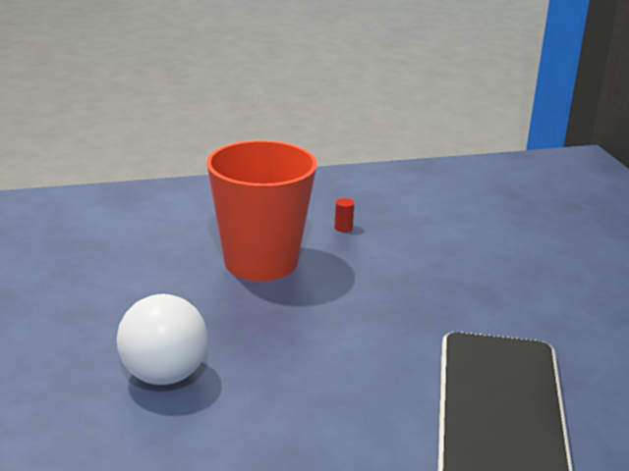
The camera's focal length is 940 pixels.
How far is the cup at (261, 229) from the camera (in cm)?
73.9
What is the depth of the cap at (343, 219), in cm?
77.4
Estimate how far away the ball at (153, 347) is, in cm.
56.8
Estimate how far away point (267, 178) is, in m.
0.74
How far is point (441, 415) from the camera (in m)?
0.57
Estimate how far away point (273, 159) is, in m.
0.74
